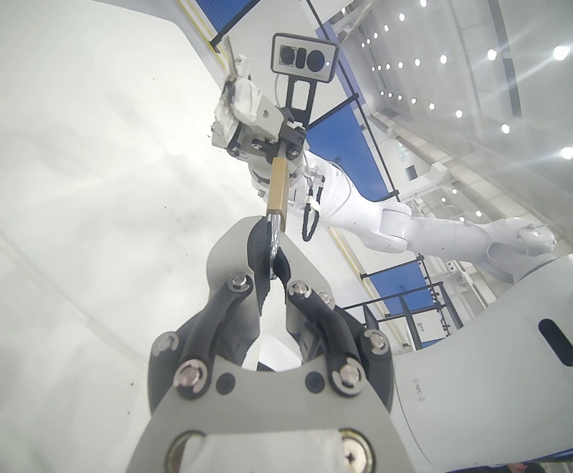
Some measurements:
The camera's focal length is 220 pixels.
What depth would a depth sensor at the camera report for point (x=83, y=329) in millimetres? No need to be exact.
~175 millimetres.

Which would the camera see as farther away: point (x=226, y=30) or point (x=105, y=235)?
Point (x=226, y=30).

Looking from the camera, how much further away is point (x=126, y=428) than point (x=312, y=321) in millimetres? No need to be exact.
~91 millimetres.

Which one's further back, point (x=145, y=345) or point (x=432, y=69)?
Point (x=432, y=69).

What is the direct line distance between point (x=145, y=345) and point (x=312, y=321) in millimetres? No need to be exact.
~215 millimetres.

